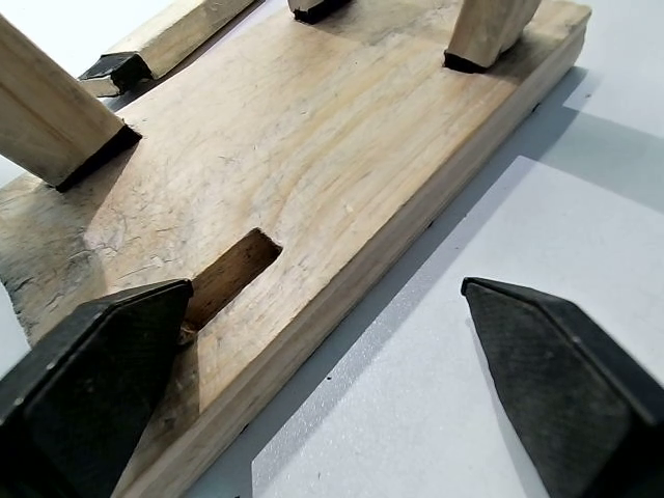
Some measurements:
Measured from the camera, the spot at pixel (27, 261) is 12 centimetres away.
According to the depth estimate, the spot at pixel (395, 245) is 11 centimetres from the camera.
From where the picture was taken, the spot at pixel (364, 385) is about 10 centimetres away.
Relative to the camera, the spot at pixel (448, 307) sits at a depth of 10 centimetres.
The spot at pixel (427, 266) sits 11 centimetres from the camera.
